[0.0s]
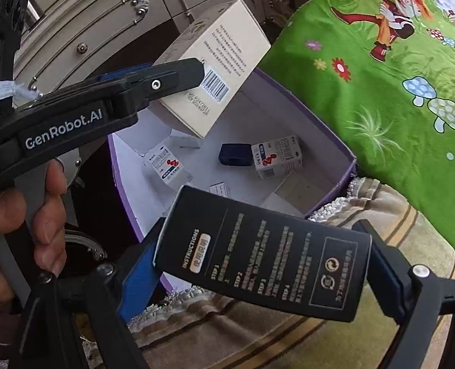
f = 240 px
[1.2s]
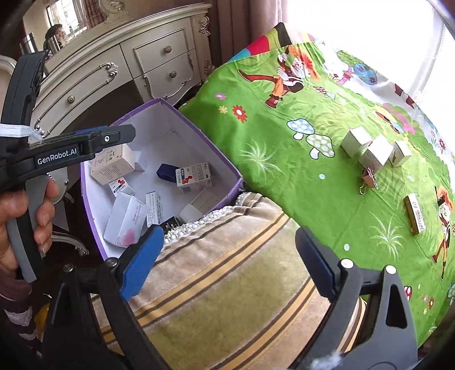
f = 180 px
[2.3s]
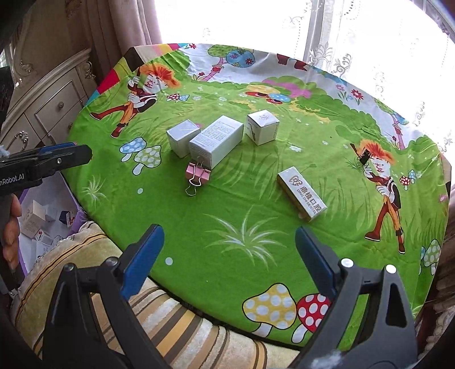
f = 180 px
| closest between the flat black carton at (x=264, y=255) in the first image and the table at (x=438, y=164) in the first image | flat black carton |
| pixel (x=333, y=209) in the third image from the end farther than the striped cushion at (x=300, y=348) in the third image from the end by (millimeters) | 86 |
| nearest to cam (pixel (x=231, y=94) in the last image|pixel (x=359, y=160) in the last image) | pixel (x=359, y=160) in the last image |
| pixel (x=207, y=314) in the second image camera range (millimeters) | 97 |
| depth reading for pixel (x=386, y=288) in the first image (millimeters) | 68 |
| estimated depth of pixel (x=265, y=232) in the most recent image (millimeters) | 206 |
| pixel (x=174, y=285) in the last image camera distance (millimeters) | 166 |
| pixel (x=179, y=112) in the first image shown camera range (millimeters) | 148 |
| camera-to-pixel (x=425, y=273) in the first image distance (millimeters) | 59 |
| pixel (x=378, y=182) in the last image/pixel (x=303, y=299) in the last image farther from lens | pixel (x=378, y=182) in the last image |
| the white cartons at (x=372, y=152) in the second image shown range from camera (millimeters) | 214 |
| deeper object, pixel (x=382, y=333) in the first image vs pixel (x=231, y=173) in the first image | pixel (x=231, y=173) in the first image |
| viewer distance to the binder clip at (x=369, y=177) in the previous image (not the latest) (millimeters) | 206 |
